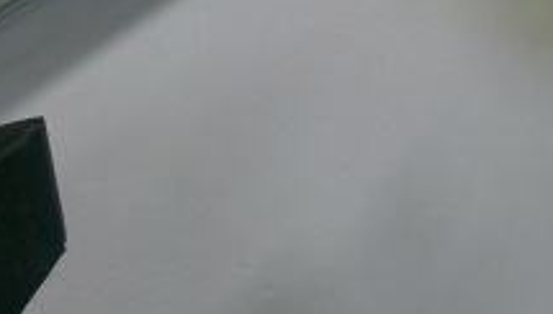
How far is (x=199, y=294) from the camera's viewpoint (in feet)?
0.493

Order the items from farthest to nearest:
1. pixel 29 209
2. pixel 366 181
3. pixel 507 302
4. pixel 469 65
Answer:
pixel 469 65 → pixel 366 181 → pixel 507 302 → pixel 29 209

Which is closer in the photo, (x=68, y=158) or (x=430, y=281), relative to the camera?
(x=430, y=281)

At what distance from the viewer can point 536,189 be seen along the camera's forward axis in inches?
6.50

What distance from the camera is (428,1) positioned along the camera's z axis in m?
0.209

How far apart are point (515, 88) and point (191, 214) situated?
0.376ft

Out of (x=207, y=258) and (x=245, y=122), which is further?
(x=245, y=122)

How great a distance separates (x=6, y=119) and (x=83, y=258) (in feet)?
0.197

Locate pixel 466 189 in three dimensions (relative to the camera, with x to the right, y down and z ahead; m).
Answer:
(0.057, 0.010, 0.166)

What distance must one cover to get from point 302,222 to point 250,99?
4.8 cm

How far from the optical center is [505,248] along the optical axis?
0.509 feet

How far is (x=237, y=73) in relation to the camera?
192mm

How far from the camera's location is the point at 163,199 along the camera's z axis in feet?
0.546

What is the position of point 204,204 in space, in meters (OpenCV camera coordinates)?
(-0.021, 0.014, 0.165)

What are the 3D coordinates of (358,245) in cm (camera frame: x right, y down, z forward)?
(2.3, 2.5, 15.7)

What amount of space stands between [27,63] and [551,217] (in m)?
0.179

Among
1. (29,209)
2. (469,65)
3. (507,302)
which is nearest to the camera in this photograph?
(29,209)

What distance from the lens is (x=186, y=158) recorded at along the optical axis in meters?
0.174

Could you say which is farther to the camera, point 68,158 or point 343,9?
point 343,9

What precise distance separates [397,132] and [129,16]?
0.108 m

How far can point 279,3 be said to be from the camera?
21.0 cm

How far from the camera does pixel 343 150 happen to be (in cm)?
17.4

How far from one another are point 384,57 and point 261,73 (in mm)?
43
